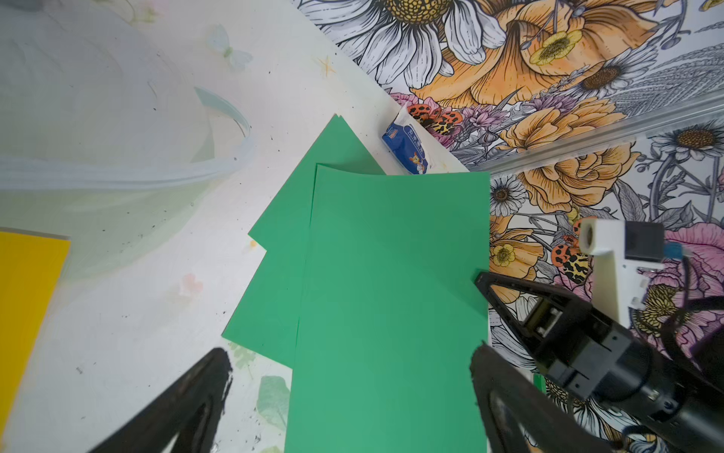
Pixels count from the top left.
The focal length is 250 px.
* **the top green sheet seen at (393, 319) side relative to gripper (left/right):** right
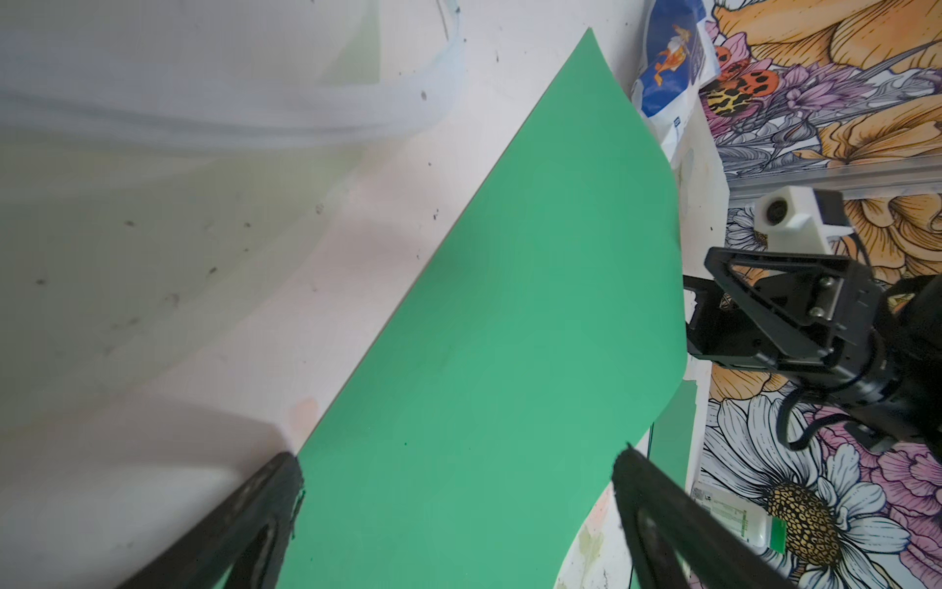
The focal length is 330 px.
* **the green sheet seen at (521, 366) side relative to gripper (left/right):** right
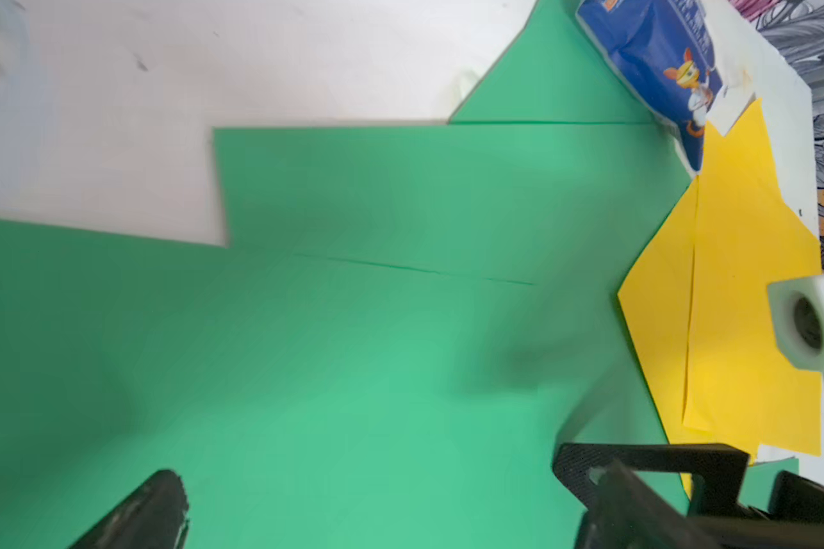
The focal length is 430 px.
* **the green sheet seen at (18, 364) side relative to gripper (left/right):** left
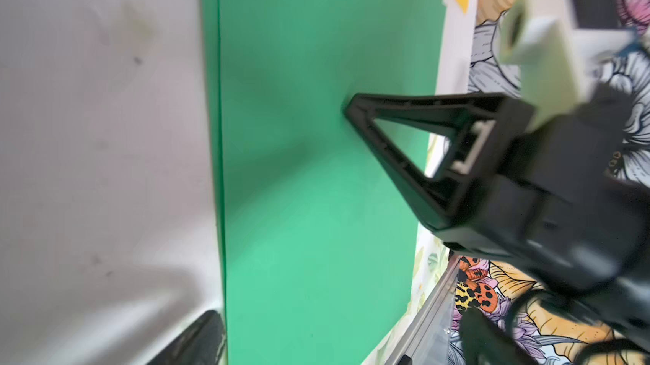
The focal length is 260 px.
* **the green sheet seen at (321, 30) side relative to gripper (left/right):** left
